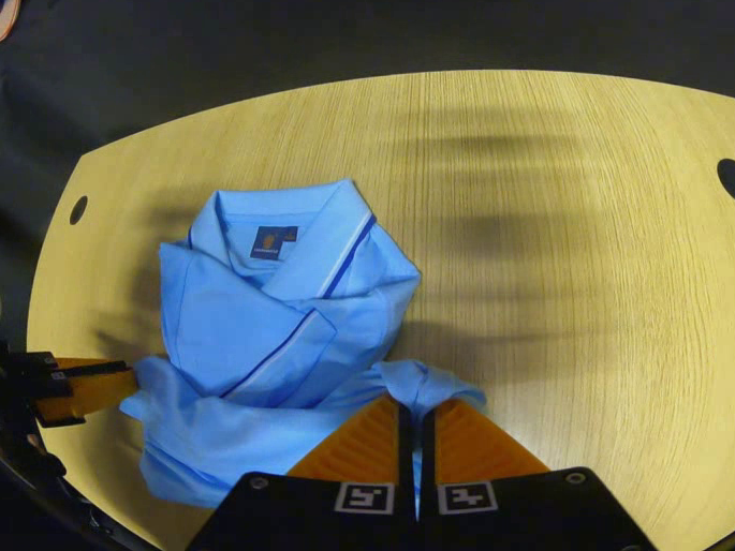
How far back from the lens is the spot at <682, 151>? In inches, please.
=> 7.7 inches.
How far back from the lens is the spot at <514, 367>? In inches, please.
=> 7.8 inches.
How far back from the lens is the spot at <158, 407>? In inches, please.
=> 8.5 inches.
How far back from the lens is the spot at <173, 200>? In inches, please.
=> 13.0 inches.
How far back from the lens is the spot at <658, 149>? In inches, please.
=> 8.0 inches.
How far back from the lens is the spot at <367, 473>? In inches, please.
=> 3.4 inches.
